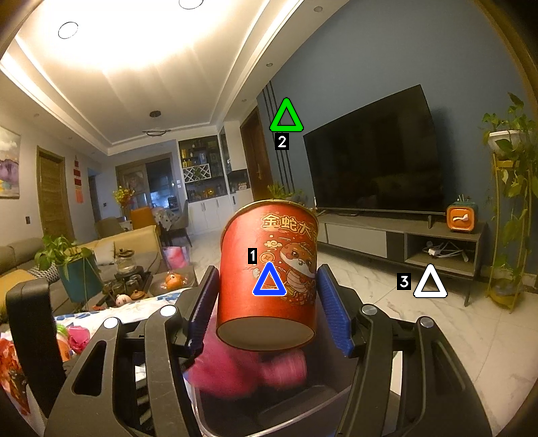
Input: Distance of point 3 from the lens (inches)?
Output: approx. 40 in
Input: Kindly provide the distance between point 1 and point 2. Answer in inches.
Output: approx. 112 in
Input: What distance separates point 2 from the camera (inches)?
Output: approx. 100 in
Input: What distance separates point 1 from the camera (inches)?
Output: approx. 4 in
